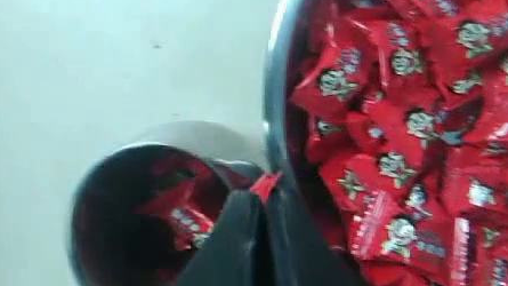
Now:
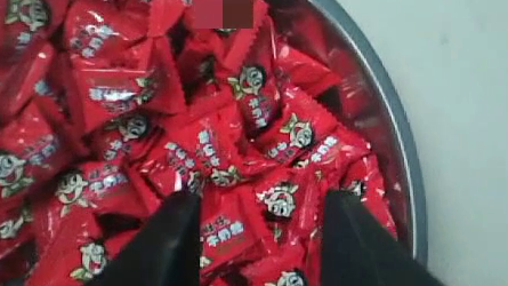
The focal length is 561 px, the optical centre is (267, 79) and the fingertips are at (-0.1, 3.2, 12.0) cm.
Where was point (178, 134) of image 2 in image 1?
out of view
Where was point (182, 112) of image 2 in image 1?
out of view
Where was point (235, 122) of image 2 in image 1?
out of view
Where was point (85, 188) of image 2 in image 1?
out of view
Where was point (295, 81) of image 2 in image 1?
out of view
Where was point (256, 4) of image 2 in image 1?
out of view
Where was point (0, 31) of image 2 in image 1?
out of view
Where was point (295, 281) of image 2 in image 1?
out of view
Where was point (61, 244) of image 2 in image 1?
[505, 106]
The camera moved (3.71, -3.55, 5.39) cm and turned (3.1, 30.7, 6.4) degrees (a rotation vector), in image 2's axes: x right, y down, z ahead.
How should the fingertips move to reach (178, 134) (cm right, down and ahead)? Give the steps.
Match in image 1: out of view, so can't triangulate
Estimated depth ≈ 21.8 cm
Right of the camera = (x - centre x) * depth / focal length = (178 - 267) * 21.8 / 561 = -3.5 cm
Down from the camera = (y - centre y) * depth / focal length = (134 - 79) * 21.8 / 561 = 2.1 cm
Offset = (right, down, depth) - fingertips = (-3.5, 2.1, 21.8) - (-0.1, 3.2, 12.0) = (-3.4, -1.1, 9.8) cm
If I closed now, would that point be between the fingertips? no
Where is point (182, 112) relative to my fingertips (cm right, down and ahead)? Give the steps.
Match in image 1: out of view, so can't triangulate
Estimated depth ≈ 21.2 cm
Right of the camera = (x - centre x) * depth / focal length = (182 - 267) * 21.2 / 561 = -3.2 cm
Down from the camera = (y - centre y) * depth / focal length = (112 - 79) * 21.2 / 561 = 1.2 cm
Offset = (right, down, depth) - fingertips = (-3.2, 1.2, 21.2) - (-0.1, 3.2, 12.0) = (-3.1, -2.0, 9.2) cm
If I closed now, would that point be between the fingertips? no
